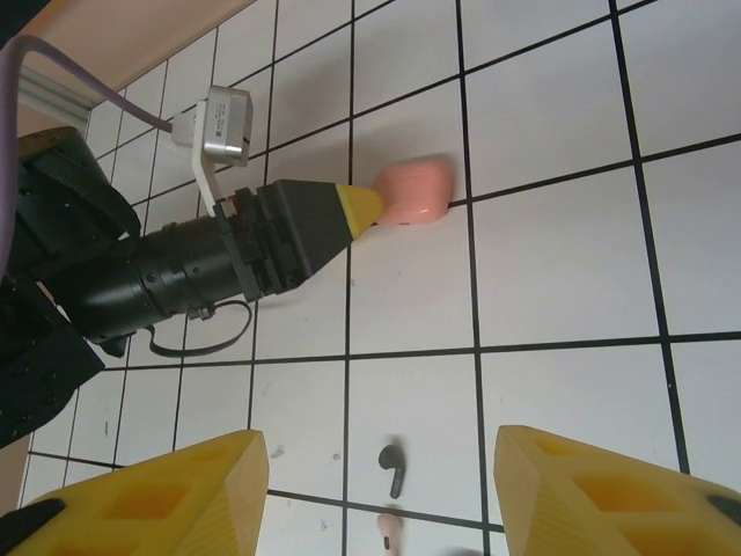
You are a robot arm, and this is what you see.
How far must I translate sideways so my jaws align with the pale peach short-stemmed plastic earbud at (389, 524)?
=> Right 10 mm.
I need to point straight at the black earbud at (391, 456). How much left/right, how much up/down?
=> Right 11 mm and down 159 mm.
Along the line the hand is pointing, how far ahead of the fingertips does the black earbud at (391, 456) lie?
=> 145 mm.
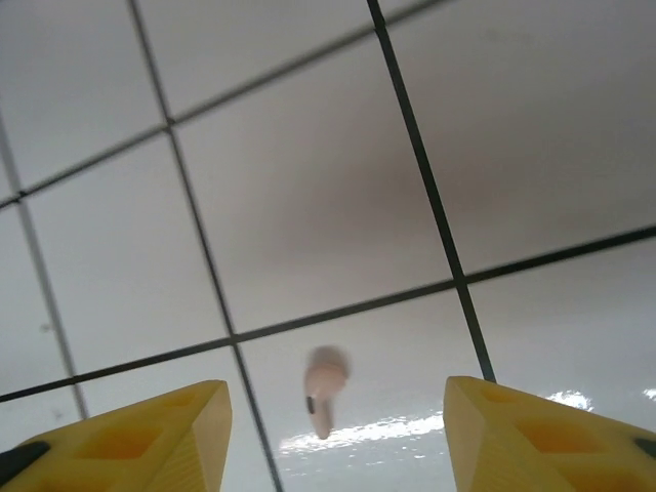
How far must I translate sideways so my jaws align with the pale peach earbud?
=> Left 4 mm.
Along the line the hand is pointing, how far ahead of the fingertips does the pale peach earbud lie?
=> 56 mm.
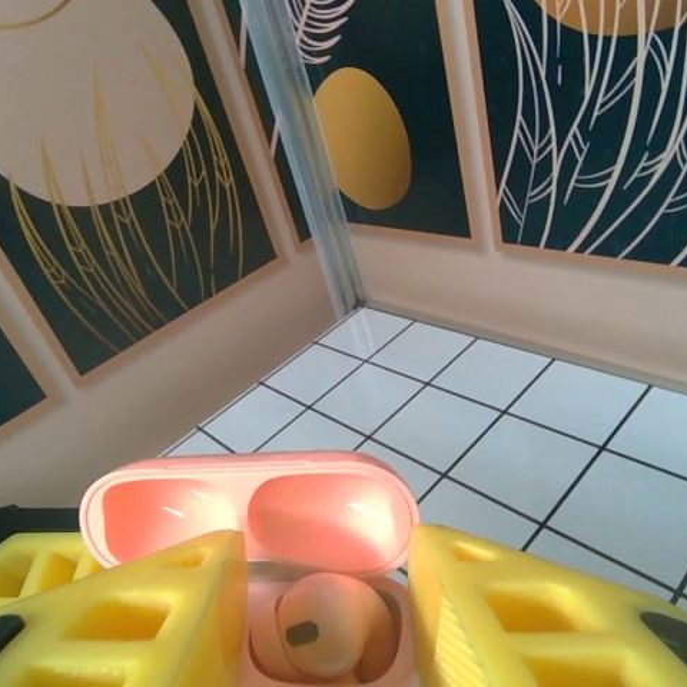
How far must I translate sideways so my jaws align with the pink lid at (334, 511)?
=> Right 1 mm.
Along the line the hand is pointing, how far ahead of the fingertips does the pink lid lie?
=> 8 mm.
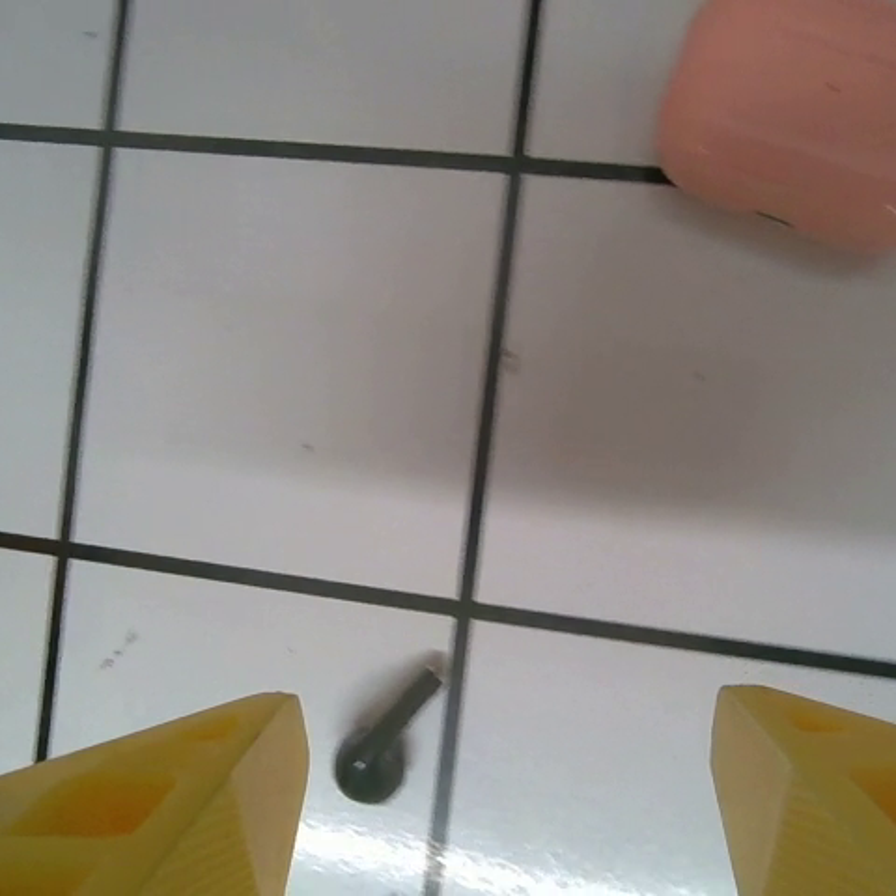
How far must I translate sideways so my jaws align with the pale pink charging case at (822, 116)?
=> Right 59 mm.
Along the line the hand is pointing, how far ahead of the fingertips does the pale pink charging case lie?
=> 83 mm.
